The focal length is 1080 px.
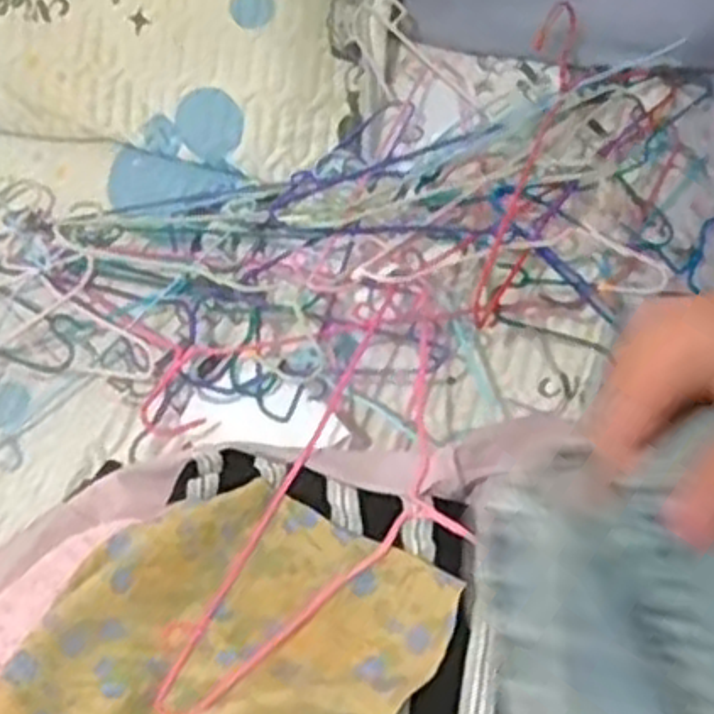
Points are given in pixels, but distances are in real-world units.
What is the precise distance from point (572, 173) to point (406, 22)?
279 millimetres

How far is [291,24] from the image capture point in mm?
1082

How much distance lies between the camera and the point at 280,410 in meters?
0.964

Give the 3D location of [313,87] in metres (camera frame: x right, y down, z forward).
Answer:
(-0.045, -0.279, 1.097)

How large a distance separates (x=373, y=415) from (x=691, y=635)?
708mm

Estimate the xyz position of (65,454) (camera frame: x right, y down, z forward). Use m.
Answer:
(-0.269, 0.089, 1.001)

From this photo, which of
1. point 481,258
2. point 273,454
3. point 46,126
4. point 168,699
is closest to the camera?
point 168,699

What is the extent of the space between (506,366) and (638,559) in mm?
741

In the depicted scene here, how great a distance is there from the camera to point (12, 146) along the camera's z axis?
114.0cm

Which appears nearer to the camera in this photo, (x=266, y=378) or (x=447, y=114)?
(x=266, y=378)

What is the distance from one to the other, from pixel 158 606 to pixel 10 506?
233 millimetres

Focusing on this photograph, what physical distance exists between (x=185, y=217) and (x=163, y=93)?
13.4 cm

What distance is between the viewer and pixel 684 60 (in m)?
1.240

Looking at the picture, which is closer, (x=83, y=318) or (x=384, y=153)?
(x=83, y=318)

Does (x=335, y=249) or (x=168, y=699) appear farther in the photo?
(x=335, y=249)

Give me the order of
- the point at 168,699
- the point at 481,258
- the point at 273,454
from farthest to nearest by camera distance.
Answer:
1. the point at 481,258
2. the point at 273,454
3. the point at 168,699

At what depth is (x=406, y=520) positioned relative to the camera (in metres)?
0.851

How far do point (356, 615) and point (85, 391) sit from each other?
37.3cm

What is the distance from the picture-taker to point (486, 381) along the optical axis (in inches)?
39.87

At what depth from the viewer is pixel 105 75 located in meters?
1.105

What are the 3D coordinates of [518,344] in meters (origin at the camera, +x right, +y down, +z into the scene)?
(0.155, -0.013, 1.040)

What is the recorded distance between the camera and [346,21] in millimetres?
1144

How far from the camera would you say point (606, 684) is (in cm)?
24.5
